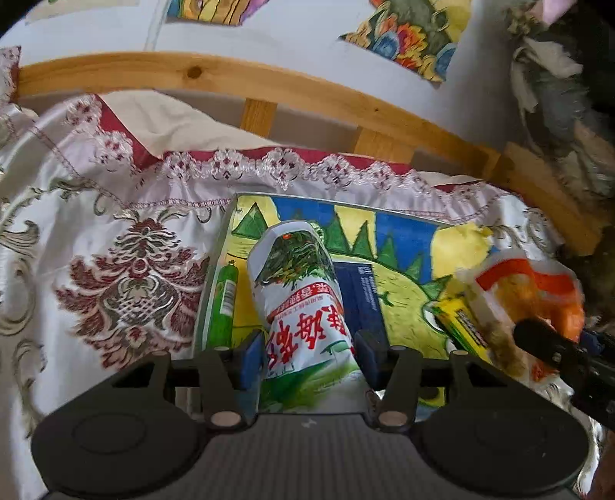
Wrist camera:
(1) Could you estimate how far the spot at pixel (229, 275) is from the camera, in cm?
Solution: 24.1 centimeters
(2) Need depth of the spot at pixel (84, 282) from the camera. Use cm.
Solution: 20.0 centimeters
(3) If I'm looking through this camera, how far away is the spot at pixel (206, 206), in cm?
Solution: 32.5 centimeters
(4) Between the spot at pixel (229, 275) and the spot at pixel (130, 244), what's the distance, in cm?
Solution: 12.2 centimeters
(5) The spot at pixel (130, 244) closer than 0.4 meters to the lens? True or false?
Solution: true
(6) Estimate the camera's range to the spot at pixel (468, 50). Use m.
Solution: 0.394 meters
